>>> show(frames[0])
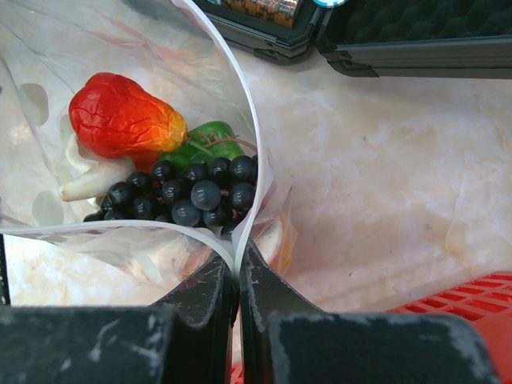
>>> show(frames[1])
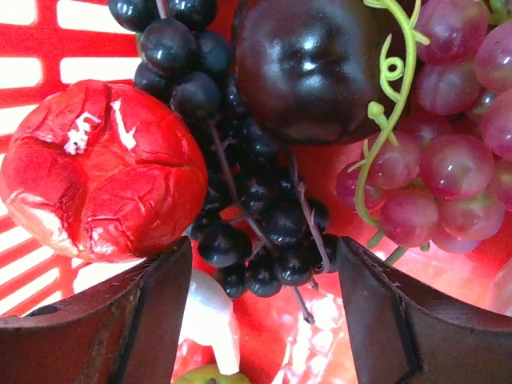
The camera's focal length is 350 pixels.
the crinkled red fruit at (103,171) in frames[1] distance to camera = 0.105 meters.
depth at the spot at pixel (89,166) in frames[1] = 0.105 meters.
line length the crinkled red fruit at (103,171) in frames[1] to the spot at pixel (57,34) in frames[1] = 0.050 meters.
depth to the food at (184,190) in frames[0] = 0.212 meters.
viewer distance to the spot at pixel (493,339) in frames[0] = 0.184 meters.
